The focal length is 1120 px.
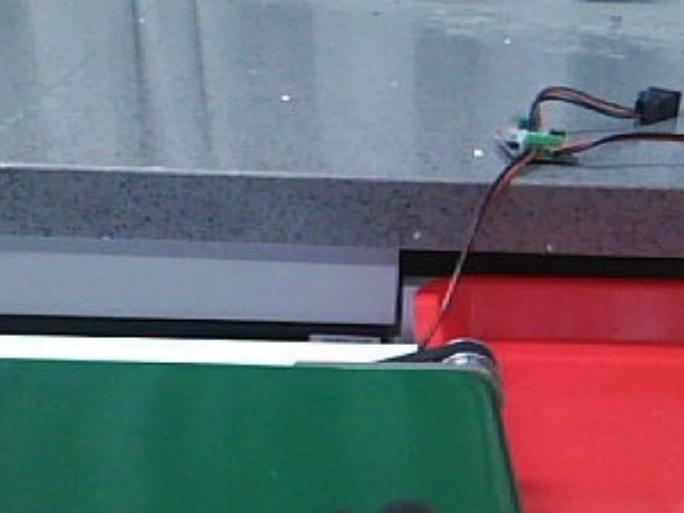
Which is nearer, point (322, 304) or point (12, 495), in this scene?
point (12, 495)

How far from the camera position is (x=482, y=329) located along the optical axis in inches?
23.41

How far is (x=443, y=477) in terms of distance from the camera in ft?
1.171

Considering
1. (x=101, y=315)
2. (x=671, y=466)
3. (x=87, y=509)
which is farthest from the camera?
(x=101, y=315)

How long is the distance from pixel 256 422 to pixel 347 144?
261 mm

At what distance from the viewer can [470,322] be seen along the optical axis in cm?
59.3

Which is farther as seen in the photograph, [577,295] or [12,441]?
[577,295]

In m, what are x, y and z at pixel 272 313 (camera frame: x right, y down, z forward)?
(-0.038, 0.031, 0.607)

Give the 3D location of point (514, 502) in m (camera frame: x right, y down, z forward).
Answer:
(0.054, 0.077, 0.346)

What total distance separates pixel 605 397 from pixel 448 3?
634 millimetres

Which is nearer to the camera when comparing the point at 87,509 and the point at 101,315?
the point at 87,509

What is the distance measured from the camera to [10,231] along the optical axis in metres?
0.578

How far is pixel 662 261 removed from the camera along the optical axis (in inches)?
23.26

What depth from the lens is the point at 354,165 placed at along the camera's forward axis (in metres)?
0.585

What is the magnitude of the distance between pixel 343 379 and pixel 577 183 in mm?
206

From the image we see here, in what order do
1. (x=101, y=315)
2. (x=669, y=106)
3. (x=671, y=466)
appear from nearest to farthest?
1. (x=671, y=466)
2. (x=101, y=315)
3. (x=669, y=106)

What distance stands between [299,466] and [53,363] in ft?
0.379

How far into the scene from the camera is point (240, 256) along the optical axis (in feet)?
1.936

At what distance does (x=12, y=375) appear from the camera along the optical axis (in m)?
0.415

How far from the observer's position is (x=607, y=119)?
67.4cm

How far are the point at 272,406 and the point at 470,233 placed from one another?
0.203 metres

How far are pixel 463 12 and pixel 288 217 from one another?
52.8 cm

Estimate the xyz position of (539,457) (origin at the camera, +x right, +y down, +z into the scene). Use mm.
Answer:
(87, 88, 491)
